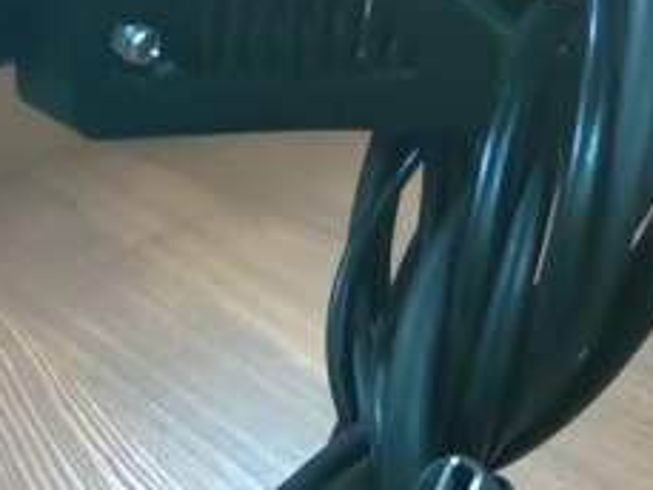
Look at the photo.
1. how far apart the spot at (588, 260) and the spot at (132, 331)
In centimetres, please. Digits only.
65.2
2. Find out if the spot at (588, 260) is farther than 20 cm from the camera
no
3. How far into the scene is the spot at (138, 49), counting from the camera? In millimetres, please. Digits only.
146
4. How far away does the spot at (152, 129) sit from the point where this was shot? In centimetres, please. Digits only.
15.4
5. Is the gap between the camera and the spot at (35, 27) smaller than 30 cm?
yes
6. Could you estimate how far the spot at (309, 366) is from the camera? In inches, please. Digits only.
25.8
